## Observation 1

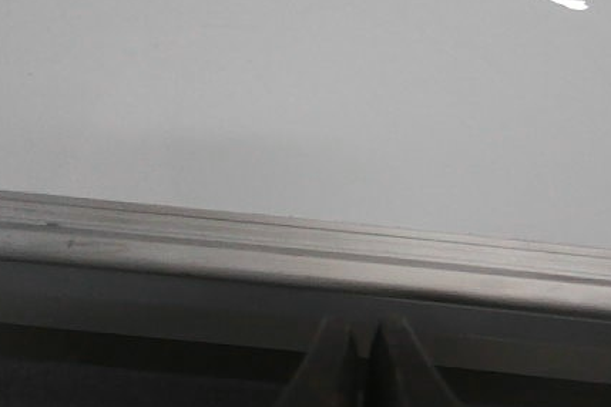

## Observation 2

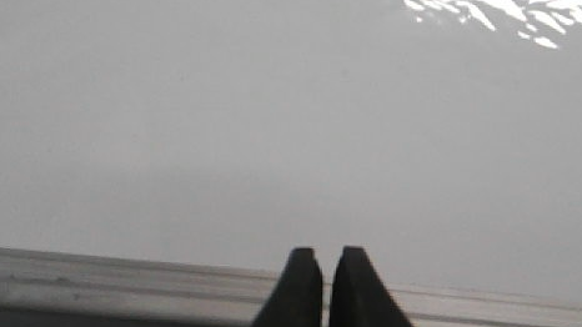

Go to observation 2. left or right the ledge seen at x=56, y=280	Left
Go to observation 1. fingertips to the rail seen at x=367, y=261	8.6 cm
